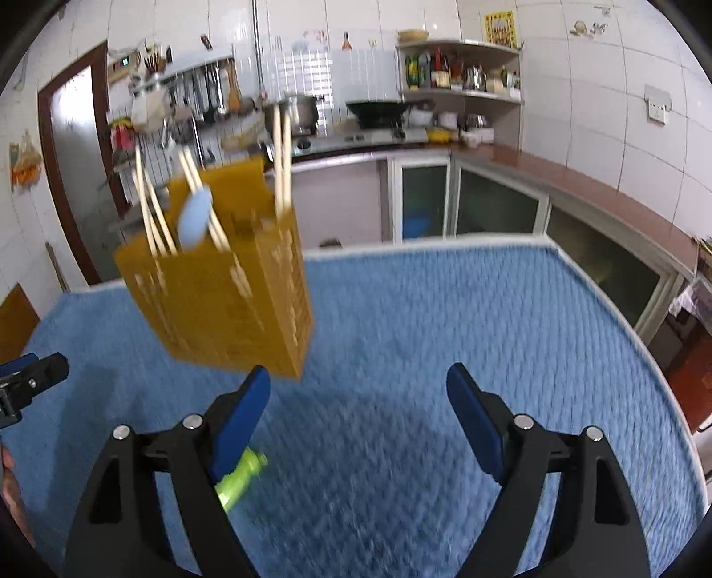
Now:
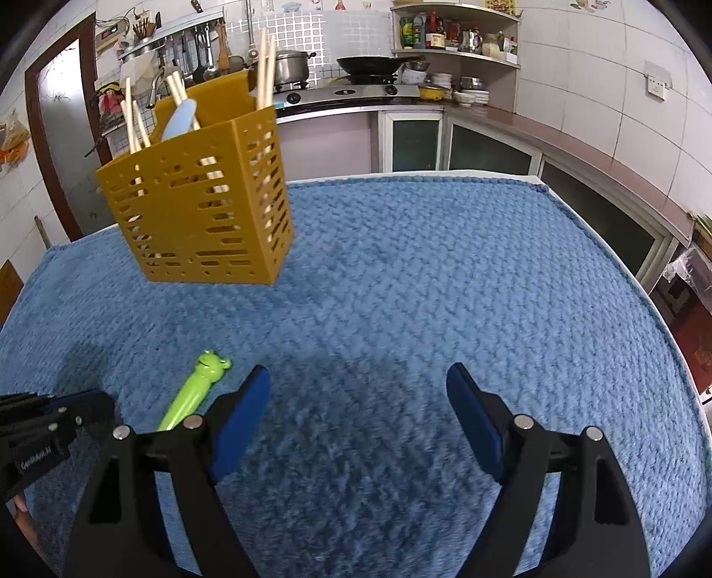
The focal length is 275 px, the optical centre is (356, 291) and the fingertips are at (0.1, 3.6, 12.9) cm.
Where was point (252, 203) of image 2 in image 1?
[278, 312]
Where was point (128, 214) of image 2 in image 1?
[149, 302]
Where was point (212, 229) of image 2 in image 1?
[239, 329]
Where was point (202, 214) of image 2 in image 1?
[227, 316]
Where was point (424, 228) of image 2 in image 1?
[439, 314]
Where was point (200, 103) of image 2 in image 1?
[216, 192]
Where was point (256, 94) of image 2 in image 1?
[274, 189]
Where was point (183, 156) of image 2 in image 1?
[206, 266]
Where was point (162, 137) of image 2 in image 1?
[178, 227]
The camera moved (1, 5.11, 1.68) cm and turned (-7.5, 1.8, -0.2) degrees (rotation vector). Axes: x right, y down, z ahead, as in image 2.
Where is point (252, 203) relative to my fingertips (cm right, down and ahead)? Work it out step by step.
In image 1: (278, 312)
Lens distortion: too large to triangulate
Depth by eye ≈ 16.5 cm
Right of the camera ≈ -6.9 cm
Down from the camera ≈ -5.8 cm
From the fingertips = (right, down, depth) - fingertips = (-6.9, -5.8, 16.5) - (0.1, 3.6, 12.9) = (-7.0, -9.4, 3.6) cm
Between the fingers? no
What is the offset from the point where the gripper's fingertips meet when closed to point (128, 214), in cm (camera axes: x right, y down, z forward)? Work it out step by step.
In image 1: (149, 302)
Lens distortion: too large to triangulate
Depth by eye ≈ 16.7 cm
Right of the camera ≈ -19.6 cm
Down from the camera ≈ -6.6 cm
From the fingertips = (right, down, depth) - fingertips = (-19.6, -6.6, 16.7) - (0.1, 3.6, 12.9) = (-19.7, -10.2, 3.8) cm
Between the fingers? no
